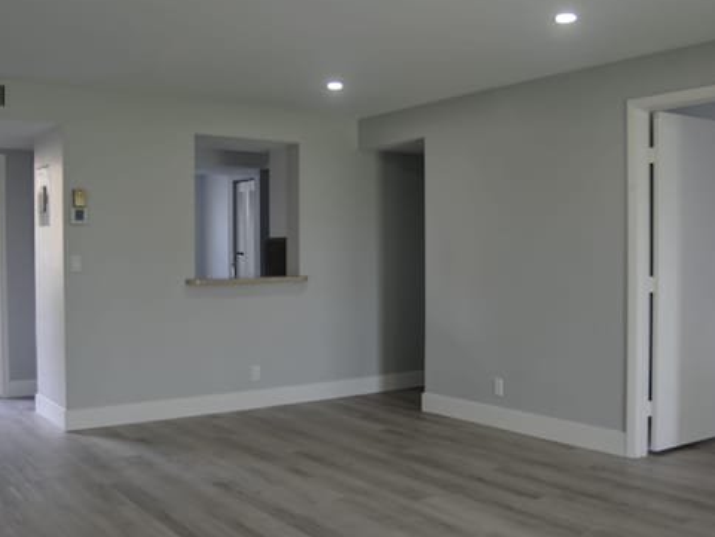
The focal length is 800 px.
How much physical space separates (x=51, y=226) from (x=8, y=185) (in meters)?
1.46

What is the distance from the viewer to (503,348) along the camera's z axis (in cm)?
570

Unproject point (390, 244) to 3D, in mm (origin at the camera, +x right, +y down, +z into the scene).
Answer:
(301, -217, 7336)

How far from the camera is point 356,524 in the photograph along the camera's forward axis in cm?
371

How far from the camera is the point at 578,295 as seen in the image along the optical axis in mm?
5171

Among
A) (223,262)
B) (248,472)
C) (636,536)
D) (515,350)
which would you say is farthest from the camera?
(223,262)

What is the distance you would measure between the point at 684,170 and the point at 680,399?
1.45 m

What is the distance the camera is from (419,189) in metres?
7.48

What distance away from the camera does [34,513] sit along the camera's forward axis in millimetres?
3905

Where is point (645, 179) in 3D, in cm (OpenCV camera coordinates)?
(177, -55, 488)

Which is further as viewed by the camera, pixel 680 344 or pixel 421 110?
pixel 421 110

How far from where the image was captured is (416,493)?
4.18 meters

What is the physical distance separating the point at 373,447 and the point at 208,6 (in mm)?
2874

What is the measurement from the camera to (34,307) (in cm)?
737

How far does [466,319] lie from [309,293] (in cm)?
150

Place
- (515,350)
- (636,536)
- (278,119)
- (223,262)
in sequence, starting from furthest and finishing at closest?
(223,262)
(278,119)
(515,350)
(636,536)

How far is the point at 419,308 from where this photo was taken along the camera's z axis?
7.56 meters

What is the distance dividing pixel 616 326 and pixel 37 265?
4461 mm

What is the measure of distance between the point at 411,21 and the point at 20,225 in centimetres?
472

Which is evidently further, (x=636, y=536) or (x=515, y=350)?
(x=515, y=350)

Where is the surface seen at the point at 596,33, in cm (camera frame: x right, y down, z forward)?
(128, -125, 427)

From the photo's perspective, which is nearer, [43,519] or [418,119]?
[43,519]

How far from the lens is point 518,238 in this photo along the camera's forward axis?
220 inches
